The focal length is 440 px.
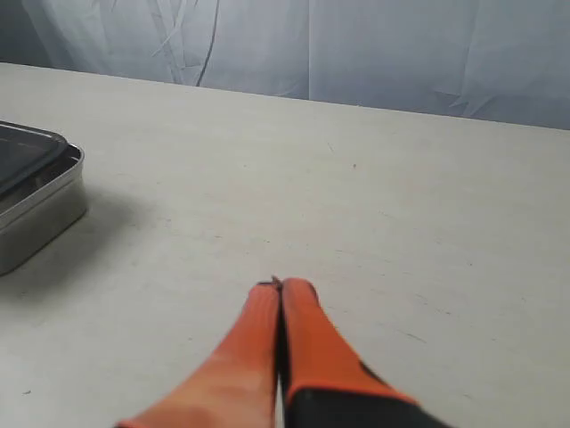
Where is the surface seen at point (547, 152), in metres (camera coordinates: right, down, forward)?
(0.328, -0.052, 0.552)

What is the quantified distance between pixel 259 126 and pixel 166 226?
0.24 meters

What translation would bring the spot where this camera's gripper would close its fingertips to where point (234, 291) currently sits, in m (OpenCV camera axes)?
(-0.040, 0.048, 0.246)

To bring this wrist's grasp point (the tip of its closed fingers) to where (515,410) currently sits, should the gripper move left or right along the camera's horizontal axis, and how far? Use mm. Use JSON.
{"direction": "right", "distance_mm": 148}

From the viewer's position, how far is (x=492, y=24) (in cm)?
63.0

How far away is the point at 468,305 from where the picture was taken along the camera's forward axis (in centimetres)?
35.3

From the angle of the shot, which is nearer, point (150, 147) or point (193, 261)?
point (193, 261)

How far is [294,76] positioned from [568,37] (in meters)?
0.41

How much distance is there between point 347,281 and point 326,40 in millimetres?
474

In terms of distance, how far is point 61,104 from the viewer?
0.68 meters

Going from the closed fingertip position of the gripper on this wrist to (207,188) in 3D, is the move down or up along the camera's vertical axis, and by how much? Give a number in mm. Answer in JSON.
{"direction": "up", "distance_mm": 39}

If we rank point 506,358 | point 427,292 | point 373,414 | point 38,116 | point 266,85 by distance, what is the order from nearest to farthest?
point 373,414 → point 506,358 → point 427,292 → point 38,116 → point 266,85

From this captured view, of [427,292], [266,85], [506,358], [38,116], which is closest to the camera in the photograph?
[506,358]

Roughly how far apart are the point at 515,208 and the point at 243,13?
527 mm

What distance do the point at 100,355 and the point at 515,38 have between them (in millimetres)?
651

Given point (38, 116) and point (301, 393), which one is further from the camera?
point (38, 116)

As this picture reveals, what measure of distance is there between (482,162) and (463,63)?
21.2cm

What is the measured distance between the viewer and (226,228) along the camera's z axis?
433 millimetres

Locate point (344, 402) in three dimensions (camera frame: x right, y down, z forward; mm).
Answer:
(9, 31, 65)

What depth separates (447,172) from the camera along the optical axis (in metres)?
0.52

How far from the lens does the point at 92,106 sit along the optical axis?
673 millimetres

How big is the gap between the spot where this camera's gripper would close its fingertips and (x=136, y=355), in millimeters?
238

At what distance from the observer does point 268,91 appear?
80.5cm

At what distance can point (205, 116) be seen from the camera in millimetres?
646

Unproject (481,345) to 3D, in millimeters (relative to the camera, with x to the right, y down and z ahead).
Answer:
(144, 110, 323)

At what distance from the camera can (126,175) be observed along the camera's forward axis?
1.686 feet
